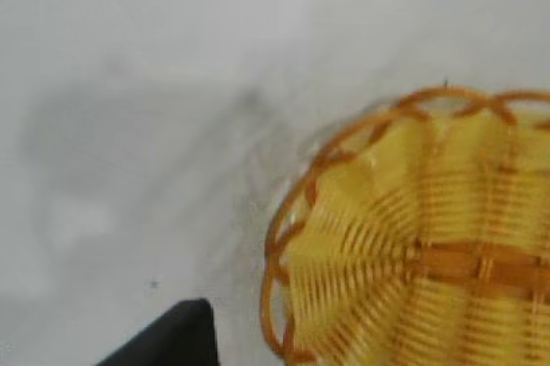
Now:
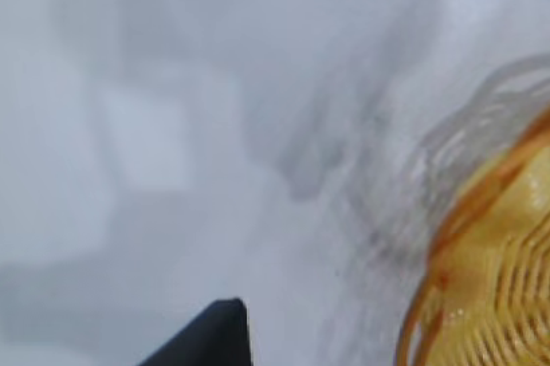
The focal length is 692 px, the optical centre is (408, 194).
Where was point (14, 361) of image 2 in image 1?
out of view
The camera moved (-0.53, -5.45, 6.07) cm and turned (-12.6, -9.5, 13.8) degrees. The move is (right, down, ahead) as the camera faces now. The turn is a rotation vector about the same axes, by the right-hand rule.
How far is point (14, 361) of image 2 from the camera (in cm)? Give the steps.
Match in image 1: out of view, so can't triangulate
Depth ~ 18.8 cm
